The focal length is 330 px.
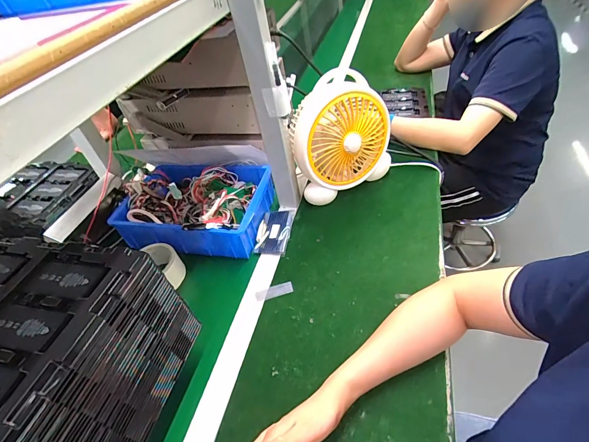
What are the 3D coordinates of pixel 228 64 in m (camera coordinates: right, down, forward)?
(-0.133, -0.319, 0.694)

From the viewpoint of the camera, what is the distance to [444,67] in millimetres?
1097

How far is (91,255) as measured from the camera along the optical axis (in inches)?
15.84

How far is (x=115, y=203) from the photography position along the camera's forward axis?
2.583 ft

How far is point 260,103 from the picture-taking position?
23.25 inches

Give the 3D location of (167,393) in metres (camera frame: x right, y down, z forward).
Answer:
(-0.163, 0.222, 0.432)

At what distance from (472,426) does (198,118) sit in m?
0.818

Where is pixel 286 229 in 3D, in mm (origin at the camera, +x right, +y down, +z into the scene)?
(-15, 18, 675)

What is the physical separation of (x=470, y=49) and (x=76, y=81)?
38.33 inches

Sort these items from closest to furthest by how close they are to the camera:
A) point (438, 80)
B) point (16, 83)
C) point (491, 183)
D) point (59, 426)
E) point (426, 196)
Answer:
point (16, 83) < point (59, 426) < point (426, 196) < point (491, 183) < point (438, 80)

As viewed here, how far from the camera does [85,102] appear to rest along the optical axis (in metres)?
0.289

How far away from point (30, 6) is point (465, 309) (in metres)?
0.618

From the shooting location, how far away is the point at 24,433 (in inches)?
10.83

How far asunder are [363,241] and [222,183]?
33.2 centimetres

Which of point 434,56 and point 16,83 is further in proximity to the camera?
point 434,56

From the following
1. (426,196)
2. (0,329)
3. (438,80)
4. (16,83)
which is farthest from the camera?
(438,80)

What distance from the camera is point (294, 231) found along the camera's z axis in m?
0.691

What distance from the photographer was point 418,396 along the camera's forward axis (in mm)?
430

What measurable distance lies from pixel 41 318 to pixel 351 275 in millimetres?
432

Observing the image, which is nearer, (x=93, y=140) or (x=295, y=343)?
(x=295, y=343)

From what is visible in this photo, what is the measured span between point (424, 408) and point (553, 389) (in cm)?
21.3

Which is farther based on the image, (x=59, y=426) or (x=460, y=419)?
(x=460, y=419)

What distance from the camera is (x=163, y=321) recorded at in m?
0.420
